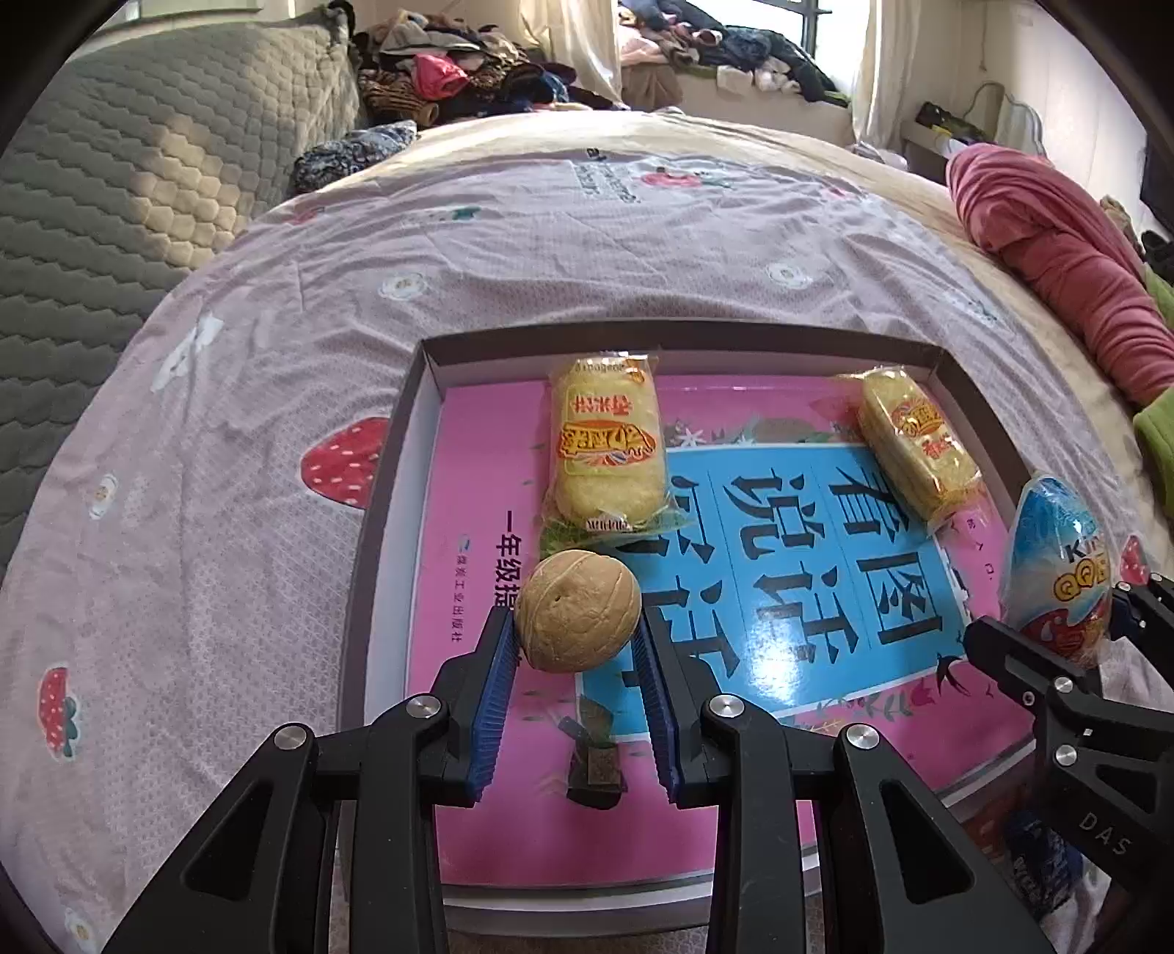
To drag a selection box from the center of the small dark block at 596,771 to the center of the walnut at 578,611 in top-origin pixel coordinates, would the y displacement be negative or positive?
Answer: Negative
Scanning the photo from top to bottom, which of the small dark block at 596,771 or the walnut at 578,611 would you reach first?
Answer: The walnut
